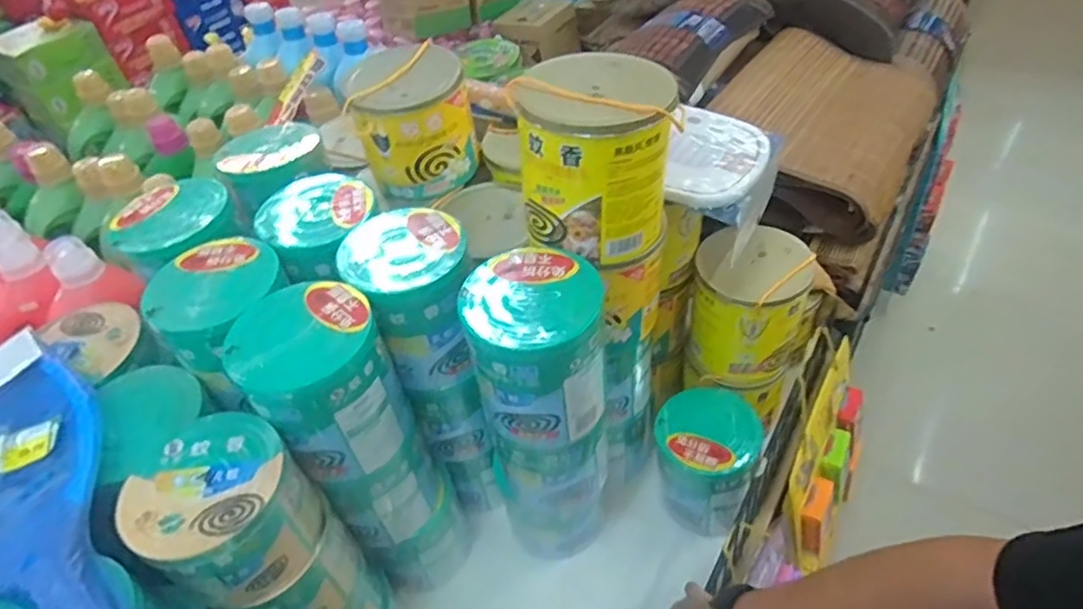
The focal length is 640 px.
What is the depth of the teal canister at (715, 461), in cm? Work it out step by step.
Opposite edges: (709, 387), (709, 536)
True span ≈ 20.6 cm
Span in the image = 536 − 387 = 149 px
Depth = focal length × true span / span in the image = 640 × 20.6 / 149 = 88.5 cm
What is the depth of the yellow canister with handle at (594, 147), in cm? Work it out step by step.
Opposite edges: (601, 52), (601, 268)
True span ≈ 21.3 cm
Span in the image = 268 − 52 = 216 px
Depth = focal length × true span / span in the image = 640 × 21.3 / 216 = 63.1 cm
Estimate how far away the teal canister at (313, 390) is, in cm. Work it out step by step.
Opposite edges: (278, 290), (353, 481)
True span ≈ 21.2 cm
Span in the image = √((353 − 278)² + (481 − 290)²) = 205 px
Depth = focal length × true span / span in the image = 640 × 21.2 / 205 = 66.2 cm
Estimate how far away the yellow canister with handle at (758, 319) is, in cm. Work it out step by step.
Opposite edges: (758, 226), (758, 377)
True span ≈ 20.5 cm
Span in the image = 377 − 226 = 151 px
Depth = focal length × true span / span in the image = 640 × 20.5 / 151 = 86.9 cm
